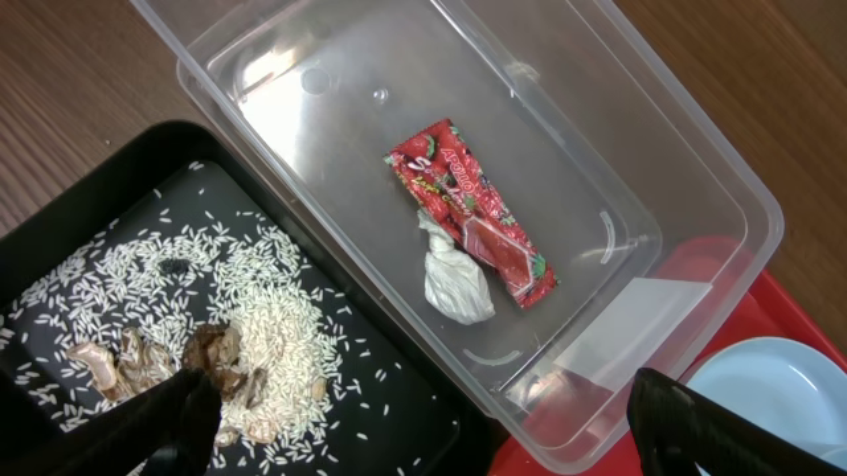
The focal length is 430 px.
In this shot, the vertical image direction of the red wrapper with respect to the flat red serving tray at (778,312) is up.
compared to the red wrapper, the flat red serving tray at (778,312) is more to the right in this shot.
Horizontally in the image, the black tray at (80,251) is, relative to the flat red serving tray at (778,312), to the left.
